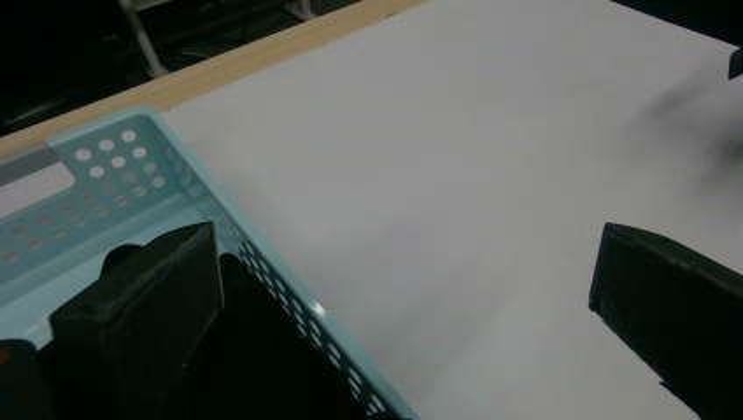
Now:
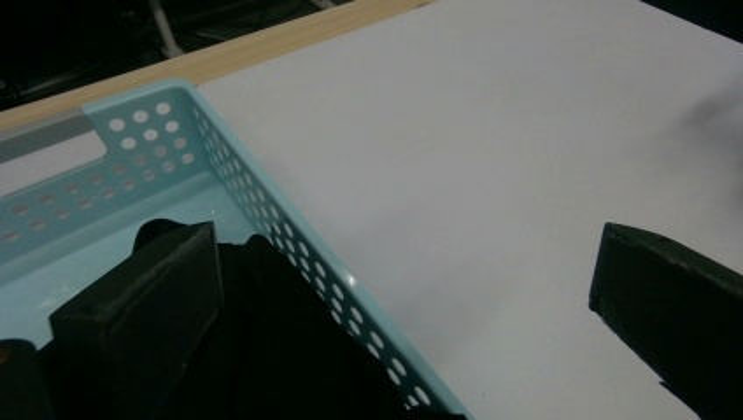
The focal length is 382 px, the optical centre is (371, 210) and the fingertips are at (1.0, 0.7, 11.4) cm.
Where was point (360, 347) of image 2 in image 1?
[324, 359]
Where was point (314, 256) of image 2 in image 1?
[273, 273]
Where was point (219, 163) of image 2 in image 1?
[188, 186]
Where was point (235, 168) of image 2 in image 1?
[200, 191]
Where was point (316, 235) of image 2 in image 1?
[274, 253]
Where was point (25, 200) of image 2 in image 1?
out of view
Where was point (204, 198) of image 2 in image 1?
[176, 220]
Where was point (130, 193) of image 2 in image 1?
[103, 220]
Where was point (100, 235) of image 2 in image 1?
[75, 262]
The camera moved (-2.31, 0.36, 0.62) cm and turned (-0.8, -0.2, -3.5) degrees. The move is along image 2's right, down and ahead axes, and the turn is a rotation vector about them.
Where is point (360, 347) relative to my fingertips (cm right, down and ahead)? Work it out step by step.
Match in image 1: (324, 359)
Lens distortion: small
With the camera's turn undone = (324, 359) rotated by (0.8, 0.2, 3.5) degrees = (317, 350)
Parallax in x = 317 − 360 = -43 px
Pixels from centre = 317 − 371 = -54 px
Depth = (focal length × move right − pixels from centre × move ahead) / parallax = (382 × (-2.31) − (-54) × 0.62) / (-43) = (-882.42 − (-33.48)) / (-43) = -848.94 / (-43) = 19.7 cm
Right of the camera = (x − centre x) × depth / focal length = (360 − 371) × 19.7 / 382 = -0.6 cm
Down from the camera = (y − centre y) × depth / focal length = (347 − 210) × 19.7 / 382 = 7.1 cm
Offset = (right, down, depth) − fingertips = (-0.6, 7.1, 19.7) − (1.0, 0.7, 11.4) = (-1.6, 6.4, 8.3) cm
Between the fingers? no
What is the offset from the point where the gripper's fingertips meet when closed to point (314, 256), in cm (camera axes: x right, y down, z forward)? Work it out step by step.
Match in image 1: (273, 273)
Lens distortion: small
With the camera's turn undone = (273, 273) rotated by (0.8, 0.2, 3.5) degrees = (271, 261)
Parallax in x = 271 − 314 = -43 px
Pixels from centre = 271 − 371 = -100 px
Depth = (focal length × move right − pixels from centre × move ahead) / parallax = (382 × (-2.31) − (-100) × 0.62) / (-43) = (-882.42 − (-62)) / (-43) = -820.42 / (-43) = 19.1 cm
Right of the camera = (x − centre x) × depth / focal length = (314 − 371) × 19.1 / 382 = -2.9 cm
Down from the camera = (y − centre y) × depth / focal length = (256 − 210) × 19.1 / 382 = 2.3 cm
Offset = (right, down, depth) − fingertips = (-2.9, 2.3, 19.1) − (1.0, 0.7, 11.4) = (-3.9, 1.6, 7.7) cm
Between the fingers? no
